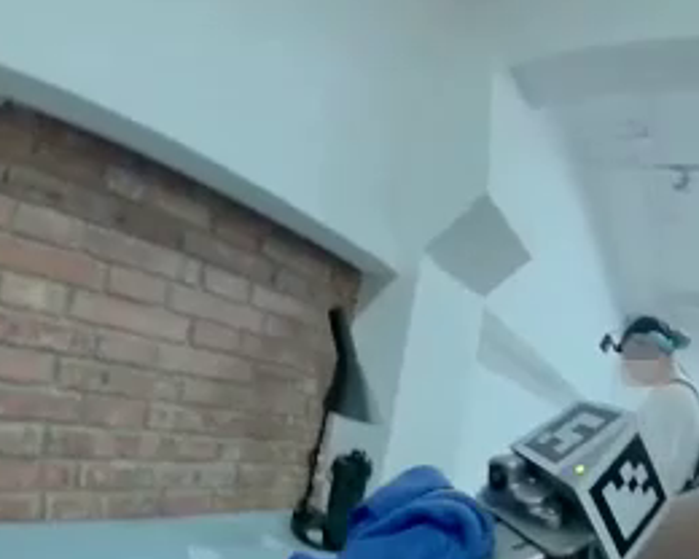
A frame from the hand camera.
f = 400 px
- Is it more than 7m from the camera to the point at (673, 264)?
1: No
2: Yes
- 1
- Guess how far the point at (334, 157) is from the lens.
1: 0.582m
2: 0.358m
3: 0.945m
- 3
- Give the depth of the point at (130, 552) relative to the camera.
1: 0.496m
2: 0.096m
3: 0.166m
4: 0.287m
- 1
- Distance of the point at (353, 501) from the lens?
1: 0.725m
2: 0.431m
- 1
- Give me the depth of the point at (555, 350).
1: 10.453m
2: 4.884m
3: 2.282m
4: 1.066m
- 3
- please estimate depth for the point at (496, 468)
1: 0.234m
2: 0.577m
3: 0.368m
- 1
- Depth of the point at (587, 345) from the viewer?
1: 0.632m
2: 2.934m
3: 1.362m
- 2
